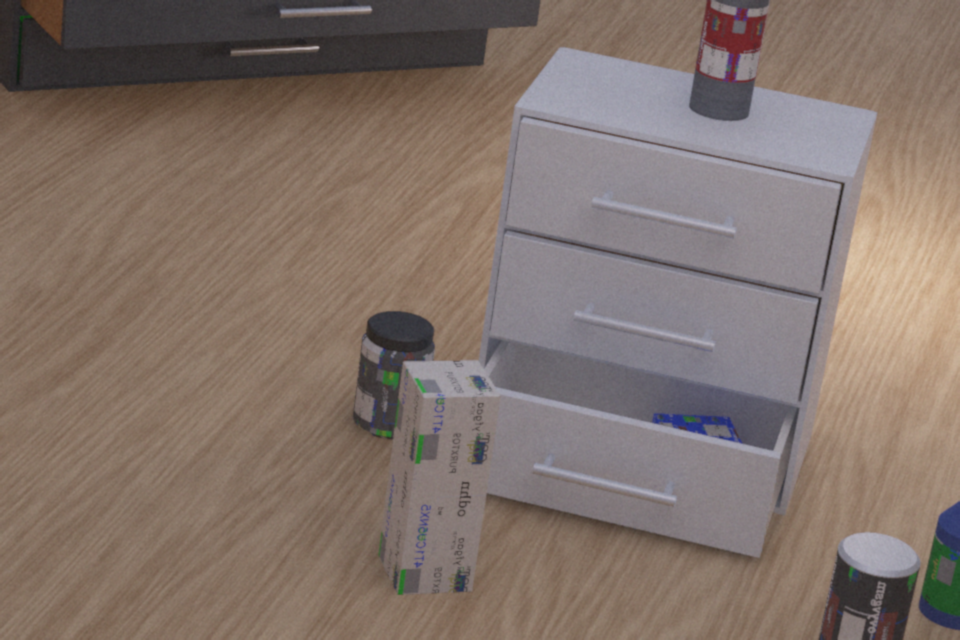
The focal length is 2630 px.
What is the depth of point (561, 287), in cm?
256.1
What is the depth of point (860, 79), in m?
3.863
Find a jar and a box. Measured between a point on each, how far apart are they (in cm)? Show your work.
Jar: pixel (385, 365), depth ≈ 260.7 cm
Box: pixel (438, 476), depth ≈ 233.1 cm
Offset across the image ≈ 11.0 cm
Depth offset = 260.7 - 233.1 = 27.6 cm
Straight-line distance = √(offset across the image² + depth offset²) = √(11.0² + 27.6²) = 29.7 cm
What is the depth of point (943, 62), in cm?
398.6
